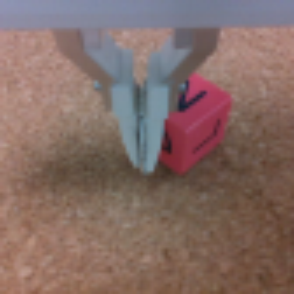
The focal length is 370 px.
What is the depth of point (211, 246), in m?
0.173
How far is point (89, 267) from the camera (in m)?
0.168
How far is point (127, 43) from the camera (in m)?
0.260
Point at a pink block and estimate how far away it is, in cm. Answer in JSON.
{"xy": [190, 131], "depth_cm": 17.1}
